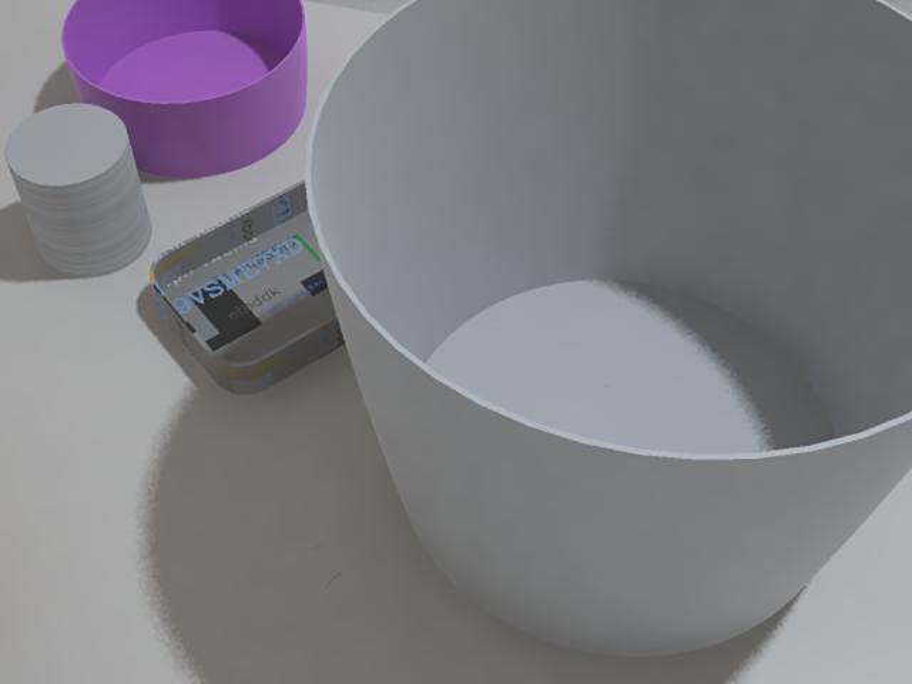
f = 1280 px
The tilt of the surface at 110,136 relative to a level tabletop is 0°.
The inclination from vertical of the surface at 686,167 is 9°.
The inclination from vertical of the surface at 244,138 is 5°.
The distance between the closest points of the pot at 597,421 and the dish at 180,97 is 13.0 centimeters.
